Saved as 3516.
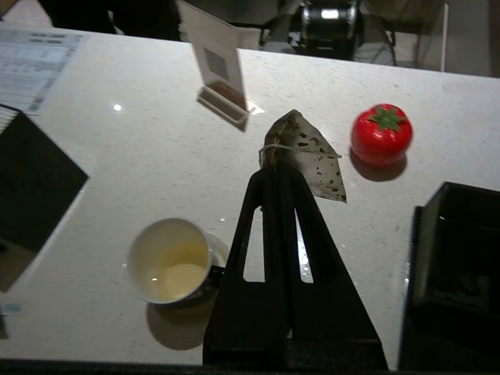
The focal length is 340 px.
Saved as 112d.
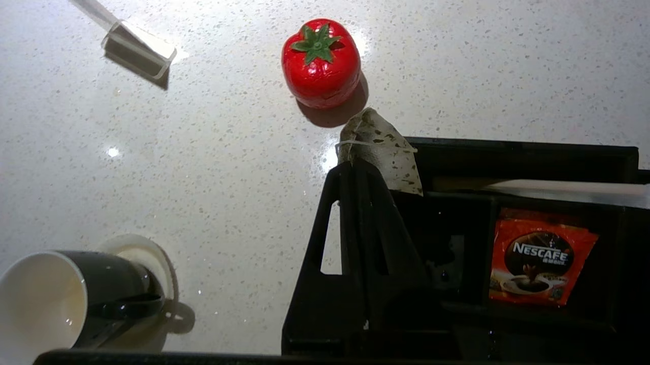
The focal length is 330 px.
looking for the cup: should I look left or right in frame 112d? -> left
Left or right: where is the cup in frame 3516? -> left
